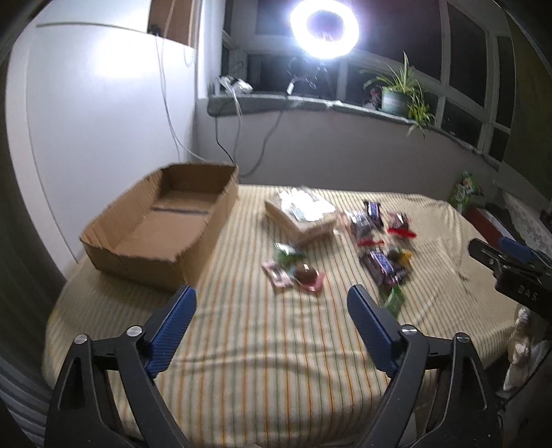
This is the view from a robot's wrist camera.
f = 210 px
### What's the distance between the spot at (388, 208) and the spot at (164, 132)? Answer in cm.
~59.4cm.

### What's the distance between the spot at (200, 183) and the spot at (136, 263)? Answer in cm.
~26.1cm.

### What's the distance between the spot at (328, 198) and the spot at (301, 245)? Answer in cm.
~17.2cm.

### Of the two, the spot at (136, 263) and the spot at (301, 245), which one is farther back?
The spot at (301, 245).

